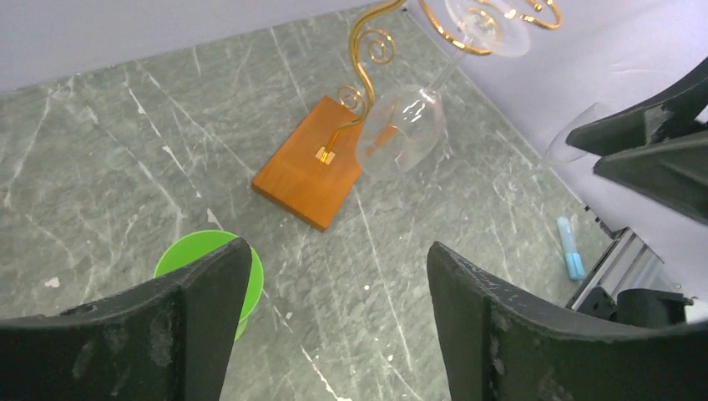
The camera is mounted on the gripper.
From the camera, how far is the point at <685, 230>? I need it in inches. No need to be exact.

Maybe 26 in.

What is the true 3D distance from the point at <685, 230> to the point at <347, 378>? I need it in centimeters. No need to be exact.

About 67 cm.

